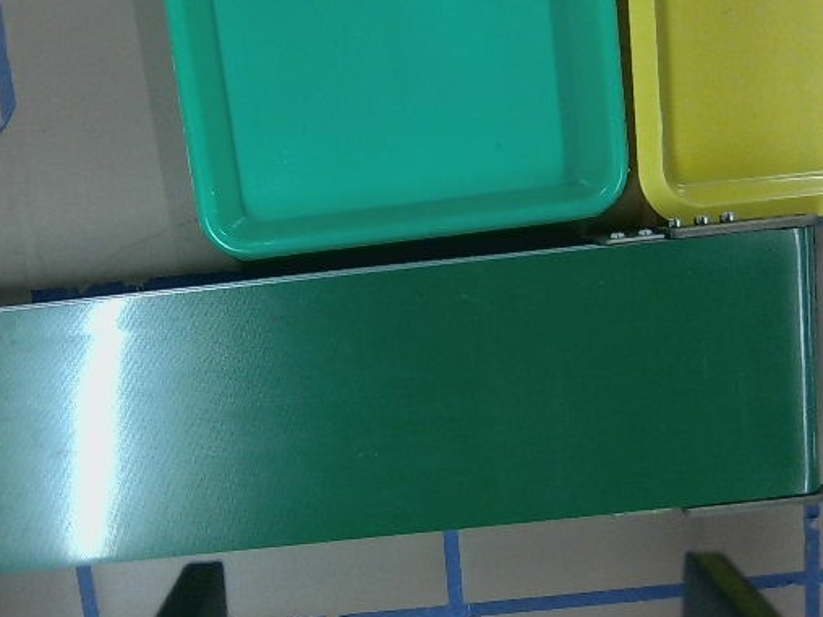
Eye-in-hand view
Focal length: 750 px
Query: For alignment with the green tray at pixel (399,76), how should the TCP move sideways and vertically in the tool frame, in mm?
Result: 10 left, 160 up
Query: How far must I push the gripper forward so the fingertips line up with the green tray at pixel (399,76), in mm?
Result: 312
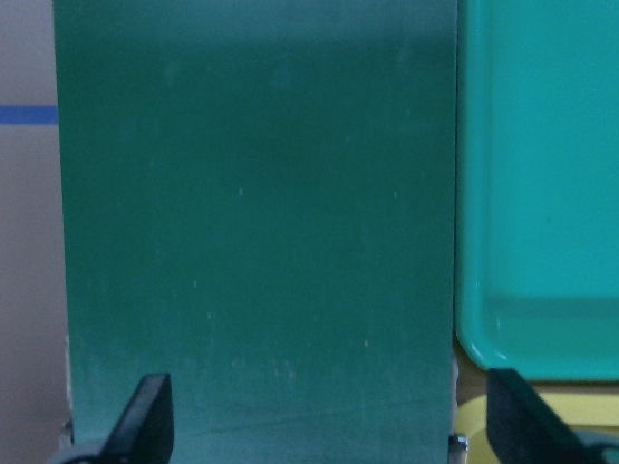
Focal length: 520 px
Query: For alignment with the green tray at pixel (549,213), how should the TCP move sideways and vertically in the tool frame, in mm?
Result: 116 right, 39 up
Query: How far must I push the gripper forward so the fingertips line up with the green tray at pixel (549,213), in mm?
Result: 99
